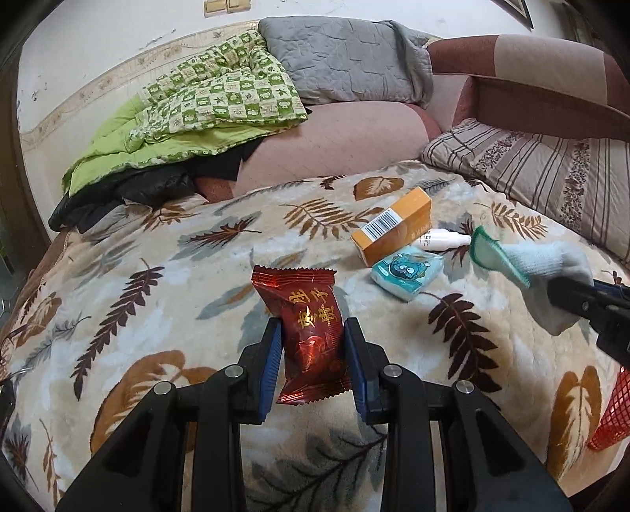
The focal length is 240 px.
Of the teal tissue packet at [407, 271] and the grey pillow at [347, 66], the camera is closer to the teal tissue packet.
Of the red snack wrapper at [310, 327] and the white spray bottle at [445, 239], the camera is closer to the red snack wrapper.
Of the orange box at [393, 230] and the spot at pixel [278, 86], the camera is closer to the orange box at [393, 230].
